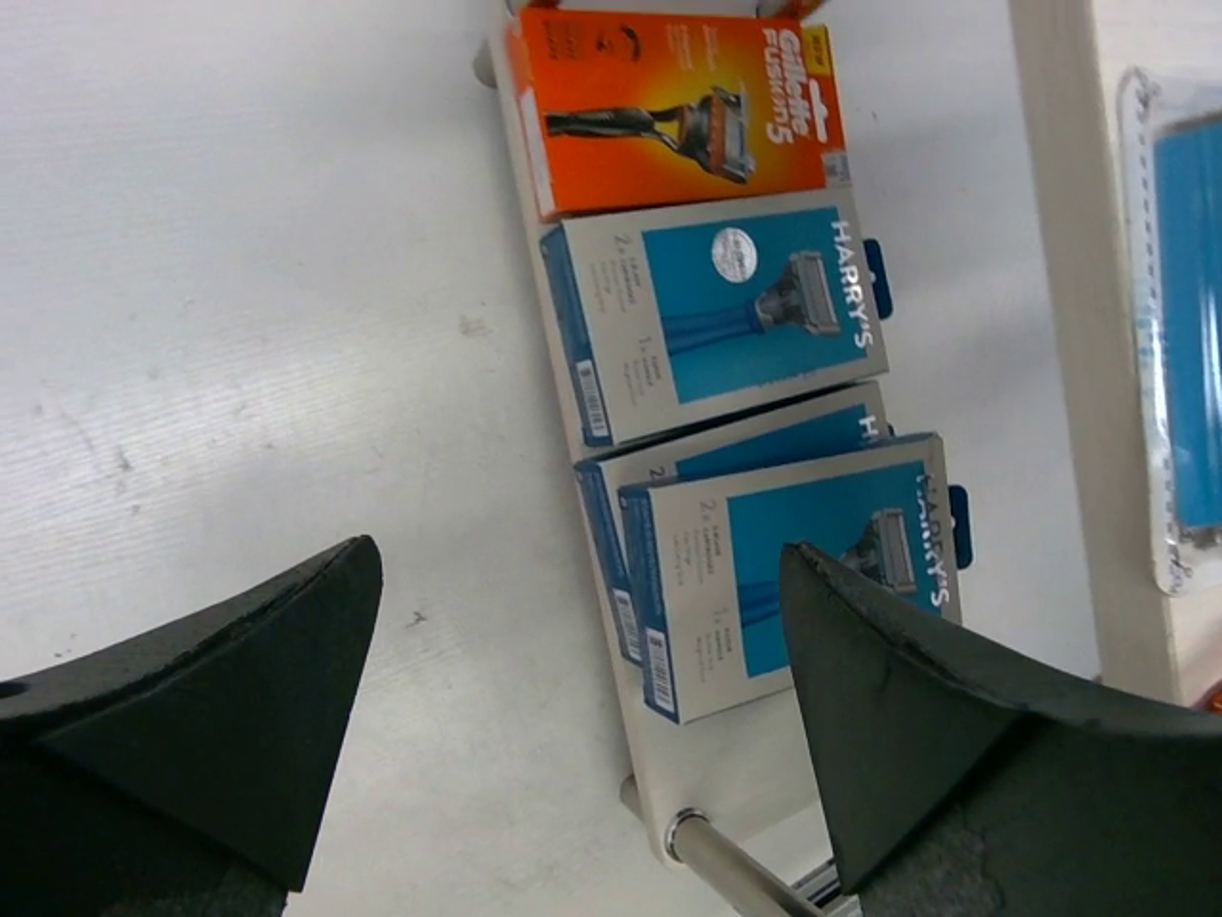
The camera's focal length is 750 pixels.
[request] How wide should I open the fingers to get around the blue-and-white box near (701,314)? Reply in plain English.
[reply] Approximately 11.0 cm.
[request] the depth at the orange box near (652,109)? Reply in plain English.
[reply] The orange box near (652,109) sits about 39.2 cm away.
